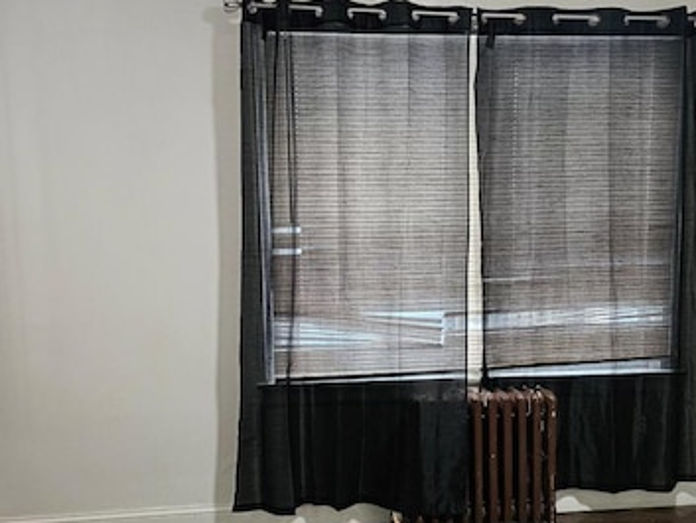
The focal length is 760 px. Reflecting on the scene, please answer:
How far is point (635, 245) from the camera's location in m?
3.35

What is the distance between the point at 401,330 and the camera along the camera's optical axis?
3.27 metres

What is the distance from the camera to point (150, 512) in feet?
11.0

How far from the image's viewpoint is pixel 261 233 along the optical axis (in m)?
3.21

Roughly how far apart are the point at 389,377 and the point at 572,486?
1041mm

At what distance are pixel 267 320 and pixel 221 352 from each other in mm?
285

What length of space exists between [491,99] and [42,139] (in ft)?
6.13

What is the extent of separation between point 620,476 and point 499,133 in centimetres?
168

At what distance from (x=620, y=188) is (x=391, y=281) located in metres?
1.10

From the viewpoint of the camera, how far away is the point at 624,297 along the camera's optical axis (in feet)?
11.0

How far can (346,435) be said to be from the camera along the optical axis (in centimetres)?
330

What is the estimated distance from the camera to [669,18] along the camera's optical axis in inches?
130

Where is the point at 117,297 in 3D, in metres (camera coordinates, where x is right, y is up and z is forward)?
(-0.98, -0.16, 3.31)

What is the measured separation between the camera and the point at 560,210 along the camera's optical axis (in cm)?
331

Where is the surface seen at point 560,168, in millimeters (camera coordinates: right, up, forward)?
(930, 400, 3295)

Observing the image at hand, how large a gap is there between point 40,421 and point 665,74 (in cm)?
310

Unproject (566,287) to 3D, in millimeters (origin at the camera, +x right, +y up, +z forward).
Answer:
(976, -116, 3333)

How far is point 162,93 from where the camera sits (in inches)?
129
